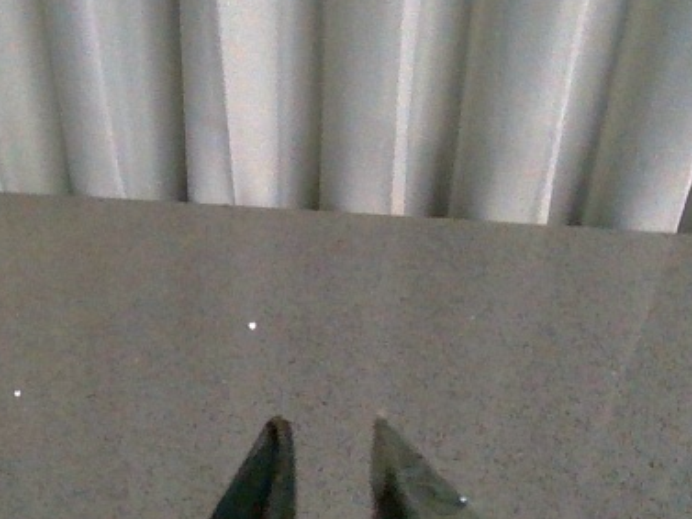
Query: Along the optical axis, what's the offset from the spot at pixel (63, 453) to the spot at pixel (4, 54)?
Result: Seen from the camera, the spot at pixel (4, 54) lies further off than the spot at pixel (63, 453) by about 10.5 inches.
Query: Could you tell me how far apart the spot at pixel (643, 343) and the spot at pixel (4, 54) really are?
Result: Straight-line distance, the spot at pixel (643, 343) to the spot at pixel (4, 54): 24.0 inches.
Query: I want to know how far the spot at pixel (417, 189) is from the spot at pixel (63, 453).
Result: A string stretched from the spot at pixel (417, 189) to the spot at pixel (63, 453) would measure 17.7 inches.
Query: Given 10 inches, is the spot at pixel (421, 442) nearer the camera than that? (yes/no)
Result: No
Query: Please report the distance between the lens and the spot at pixel (417, 189).
Result: The spot at pixel (417, 189) lies at roughly 29.4 inches from the camera.
Query: Not the pixel distance, the real one: how far is the spot at pixel (450, 281) from the spot at pixel (24, 151)?
Result: The distance separating the spot at pixel (450, 281) and the spot at pixel (24, 151) is roughly 17.8 inches.
Query: I'd like the distance from the camera to the spot at pixel (24, 151).
Result: The distance between the lens and the spot at pixel (24, 151) is 28.7 inches.
